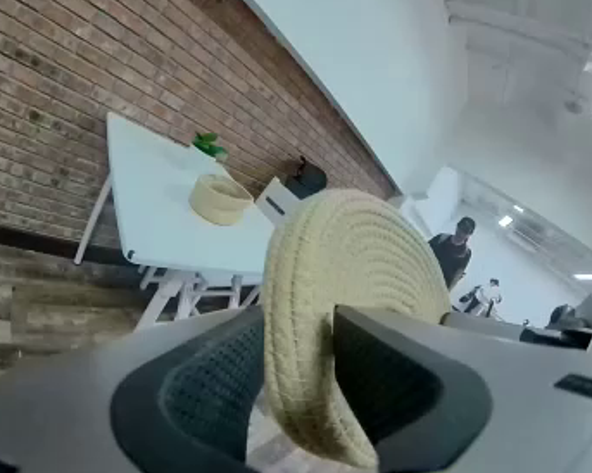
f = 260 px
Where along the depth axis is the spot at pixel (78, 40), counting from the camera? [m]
approx. 0.58 meters
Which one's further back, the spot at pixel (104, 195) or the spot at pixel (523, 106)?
the spot at pixel (523, 106)
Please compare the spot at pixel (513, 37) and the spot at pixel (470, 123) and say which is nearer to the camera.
the spot at pixel (513, 37)
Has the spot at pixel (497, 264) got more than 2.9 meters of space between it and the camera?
yep
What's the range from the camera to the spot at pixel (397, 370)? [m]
approx. 0.08 meters
